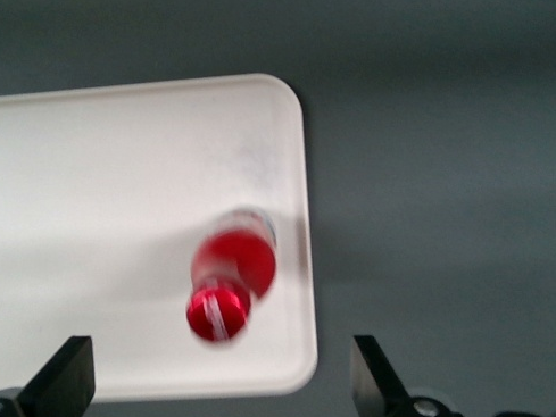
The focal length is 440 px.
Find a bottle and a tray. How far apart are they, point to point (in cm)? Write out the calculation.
Bottle: pixel (230, 278), depth ≈ 20.5 cm
Tray: pixel (47, 206), depth ≈ 37.8 cm
Difference in the image plane ≈ 16.7 cm
Depth difference = 37.8 - 20.5 = 17.3 cm
Distance = √(difference in the image plane² + depth difference²) = √(16.7² + 17.3²) = 24.0 cm
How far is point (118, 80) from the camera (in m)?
0.365
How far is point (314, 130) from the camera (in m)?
0.361
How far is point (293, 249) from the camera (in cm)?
37.0
